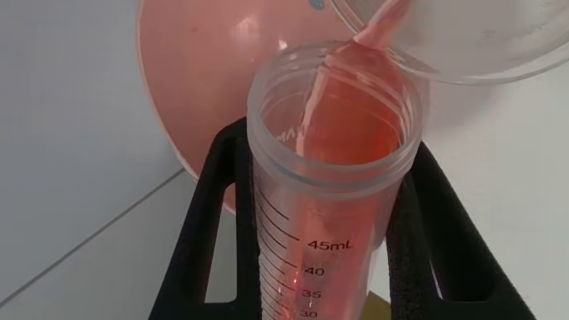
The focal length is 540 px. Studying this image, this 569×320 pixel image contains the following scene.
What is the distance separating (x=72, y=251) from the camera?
1.292 ft

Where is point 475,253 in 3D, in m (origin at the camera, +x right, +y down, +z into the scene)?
(0.031, 0.015, 0.087)

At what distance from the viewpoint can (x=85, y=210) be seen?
38.8 cm

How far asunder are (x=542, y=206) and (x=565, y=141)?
0.040 metres

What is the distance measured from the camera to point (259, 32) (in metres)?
0.280

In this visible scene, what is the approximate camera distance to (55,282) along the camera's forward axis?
39.3 cm

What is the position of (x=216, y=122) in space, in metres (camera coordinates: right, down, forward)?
(-0.039, -0.021, 0.303)

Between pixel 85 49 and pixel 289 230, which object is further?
pixel 85 49

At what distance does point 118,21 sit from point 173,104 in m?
0.083

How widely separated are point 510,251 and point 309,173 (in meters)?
0.238

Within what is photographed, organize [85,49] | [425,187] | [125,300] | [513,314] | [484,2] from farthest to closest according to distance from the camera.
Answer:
1. [125,300]
2. [85,49]
3. [484,2]
4. [425,187]
5. [513,314]

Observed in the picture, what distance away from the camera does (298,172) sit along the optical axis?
3.85 inches

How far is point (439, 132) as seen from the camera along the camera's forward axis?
286mm

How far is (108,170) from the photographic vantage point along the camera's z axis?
1.279 feet

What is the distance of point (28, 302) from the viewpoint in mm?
379

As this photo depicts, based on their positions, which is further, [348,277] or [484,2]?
[484,2]

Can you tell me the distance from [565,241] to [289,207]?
0.222 meters

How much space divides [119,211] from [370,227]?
346mm

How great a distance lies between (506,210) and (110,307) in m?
0.339

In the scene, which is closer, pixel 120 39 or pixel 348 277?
pixel 348 277

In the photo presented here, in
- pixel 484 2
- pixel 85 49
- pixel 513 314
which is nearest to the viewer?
pixel 513 314

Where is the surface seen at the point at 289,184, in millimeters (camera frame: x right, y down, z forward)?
(1, 5, 100)

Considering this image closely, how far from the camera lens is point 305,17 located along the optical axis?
27.5cm
